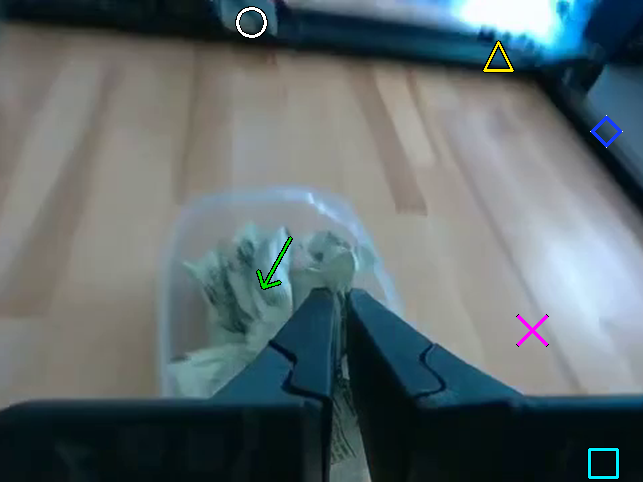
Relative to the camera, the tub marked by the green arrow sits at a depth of 182 mm.
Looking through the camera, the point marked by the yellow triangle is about 461 mm away.
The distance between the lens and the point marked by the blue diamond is 403 mm.
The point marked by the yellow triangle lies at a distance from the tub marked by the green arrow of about 410 mm.
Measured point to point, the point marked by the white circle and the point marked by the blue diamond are 342 mm apart.
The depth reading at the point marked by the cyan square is 37 mm.
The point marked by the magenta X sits 257 mm from the camera.
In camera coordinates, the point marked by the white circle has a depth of 402 mm.
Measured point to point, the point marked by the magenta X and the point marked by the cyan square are 244 mm apart.
